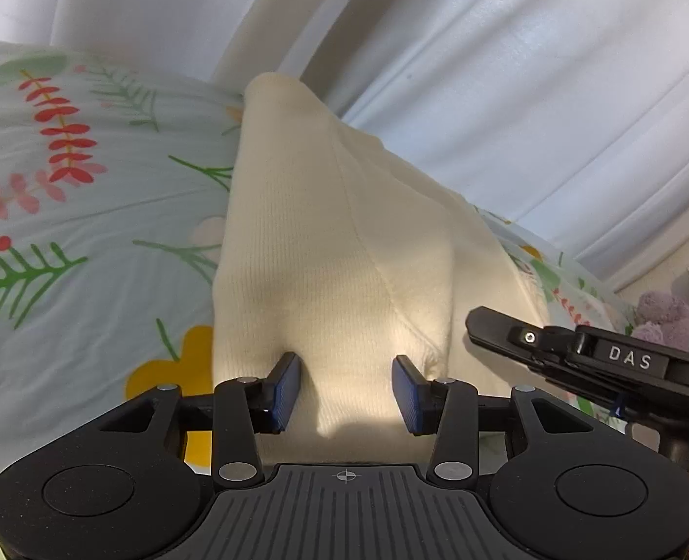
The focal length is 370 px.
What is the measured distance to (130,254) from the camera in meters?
0.171

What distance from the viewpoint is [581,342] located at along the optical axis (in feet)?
0.449

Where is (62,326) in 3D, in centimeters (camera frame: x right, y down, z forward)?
(-12.9, 2.1, 13.0)

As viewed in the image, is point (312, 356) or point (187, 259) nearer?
point (312, 356)

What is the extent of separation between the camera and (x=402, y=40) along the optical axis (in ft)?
1.005

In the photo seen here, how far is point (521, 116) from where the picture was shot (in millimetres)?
389

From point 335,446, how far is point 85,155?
0.222 metres

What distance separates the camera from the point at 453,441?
0.231ft

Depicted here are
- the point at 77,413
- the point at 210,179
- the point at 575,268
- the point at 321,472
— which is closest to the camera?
the point at 321,472

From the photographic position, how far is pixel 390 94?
1.167ft

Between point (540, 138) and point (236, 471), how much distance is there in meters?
0.509

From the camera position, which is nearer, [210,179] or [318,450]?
[318,450]

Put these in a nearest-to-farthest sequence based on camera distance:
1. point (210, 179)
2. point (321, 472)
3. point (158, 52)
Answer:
1. point (321, 472)
2. point (210, 179)
3. point (158, 52)

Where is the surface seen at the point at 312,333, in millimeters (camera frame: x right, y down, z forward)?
(-13, 22, 151)

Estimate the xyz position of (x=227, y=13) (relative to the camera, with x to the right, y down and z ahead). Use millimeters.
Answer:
(-103, -235, 249)

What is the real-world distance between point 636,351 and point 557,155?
16.49 inches

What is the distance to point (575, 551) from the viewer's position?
0.117 feet

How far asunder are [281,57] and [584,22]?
1.110 ft

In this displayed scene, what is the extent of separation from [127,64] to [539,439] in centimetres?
37.4

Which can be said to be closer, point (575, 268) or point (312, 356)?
point (312, 356)

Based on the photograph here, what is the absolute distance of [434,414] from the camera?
98 millimetres

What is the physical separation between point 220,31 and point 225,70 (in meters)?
0.042

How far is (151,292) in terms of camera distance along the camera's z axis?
0.549ft
